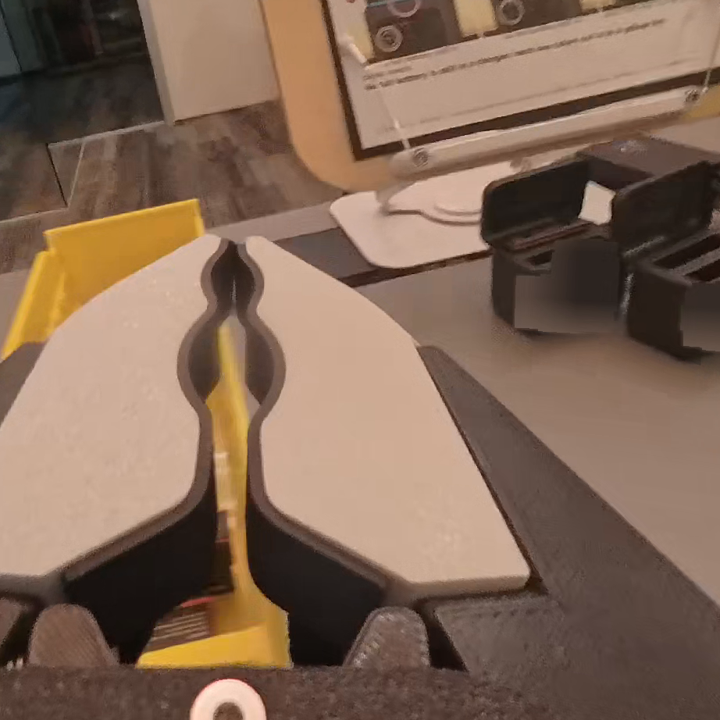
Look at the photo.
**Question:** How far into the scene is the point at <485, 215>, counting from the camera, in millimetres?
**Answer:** 423mm.

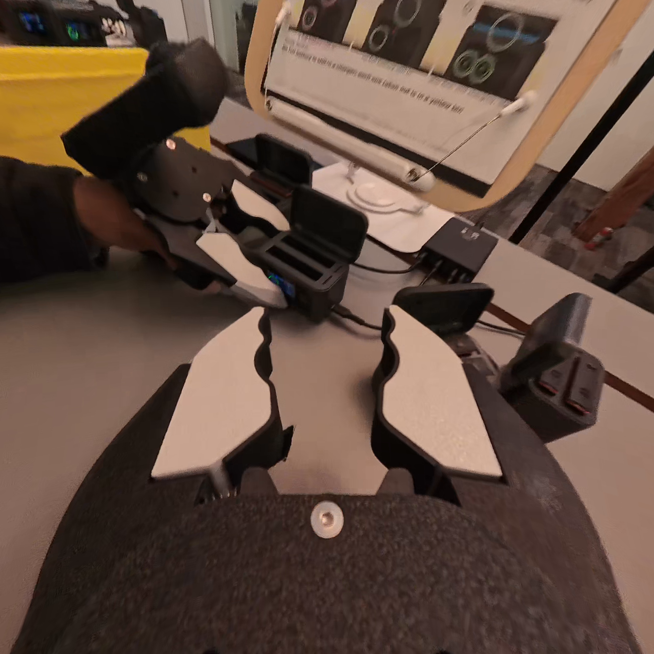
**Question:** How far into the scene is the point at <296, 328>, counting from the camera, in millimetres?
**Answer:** 255mm.

